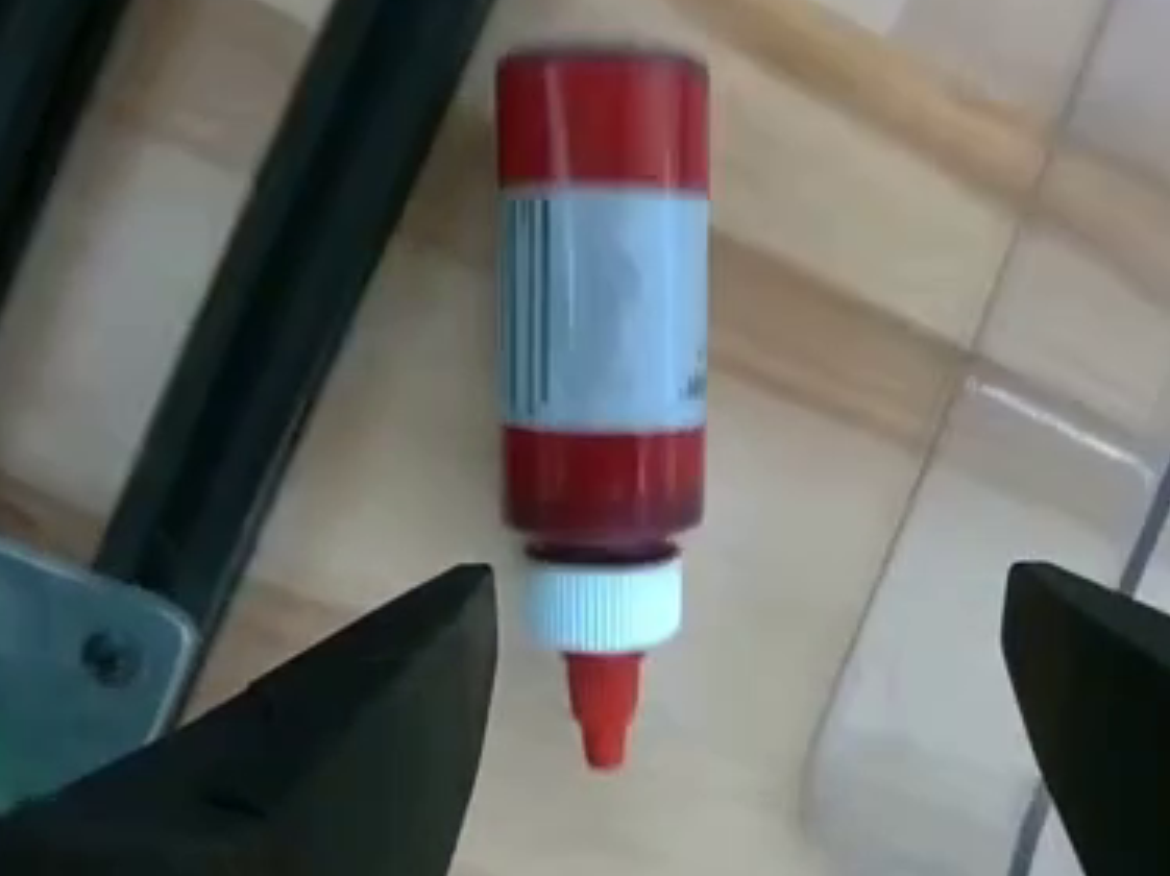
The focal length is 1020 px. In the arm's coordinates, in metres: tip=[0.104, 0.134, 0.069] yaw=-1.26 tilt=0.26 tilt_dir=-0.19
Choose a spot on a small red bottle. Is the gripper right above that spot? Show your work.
Small red bottle: pixel (592, 320)
Spot straight below the gripper: (687, 500)
Gap right in the image ≈ -0.015 m
Gap up in the image ≈ 0.029 m
Image right, in the arm's axes = (cos(yaw), sin(yaw)) = (cos(-1.26), sin(-1.26)) = (0.306, -0.952)
Image up, in the arm's axes = (-sin(yaw), cos(yaw)) = (0.952, 0.306)
Move = gap right × image right + gap up × image up = -0.015 × (0.306, -0.952) + 0.029 × (0.952, 0.306) = (0.023, 0.023) m
New position = tip + move = (0.104, 0.134) + (0.023, 0.023) = (0.127, 0.157) m
Length of the move = √(0.023² + 0.023²) = 0.033 m
Lined up (within 0.02 m)? 0.033 ≥ 0.02, so no
